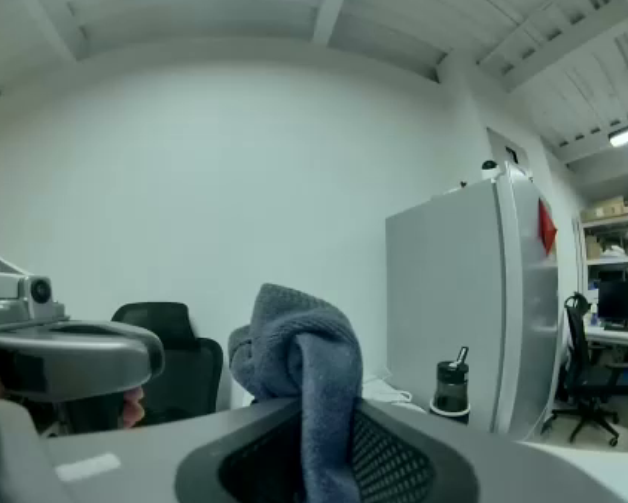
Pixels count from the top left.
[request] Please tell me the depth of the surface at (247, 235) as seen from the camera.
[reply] Roughly 0.938 m
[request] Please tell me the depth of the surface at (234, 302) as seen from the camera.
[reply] Roughly 0.883 m
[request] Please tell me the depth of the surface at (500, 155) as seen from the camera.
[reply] Roughly 1.073 m
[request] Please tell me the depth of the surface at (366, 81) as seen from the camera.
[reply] Roughly 1.221 m
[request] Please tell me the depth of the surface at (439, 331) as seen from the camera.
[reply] Roughly 0.639 m
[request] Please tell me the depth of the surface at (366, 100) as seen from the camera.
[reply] Roughly 1.188 m
